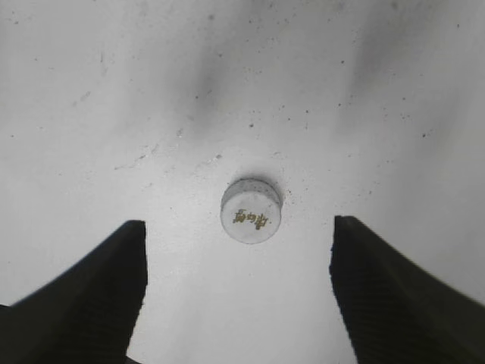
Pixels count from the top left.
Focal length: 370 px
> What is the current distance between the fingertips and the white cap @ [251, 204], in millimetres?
The straight-line distance between the gripper tips and the white cap @ [251, 204] is 44 mm.
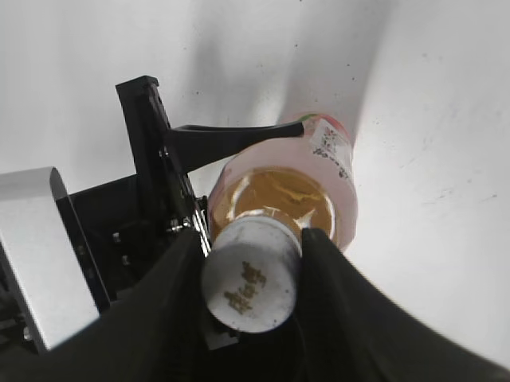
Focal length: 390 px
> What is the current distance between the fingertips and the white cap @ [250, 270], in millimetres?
The straight-line distance between the gripper tips and the white cap @ [250, 270] is 19 mm.
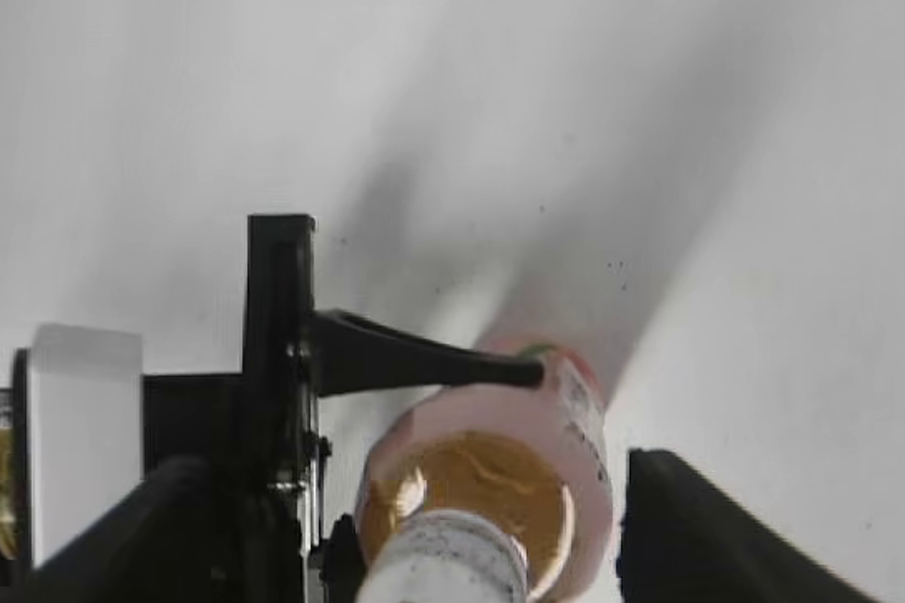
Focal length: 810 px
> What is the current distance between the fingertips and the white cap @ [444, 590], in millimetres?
The straight-line distance between the gripper tips and the white cap @ [444, 590] is 21 mm.
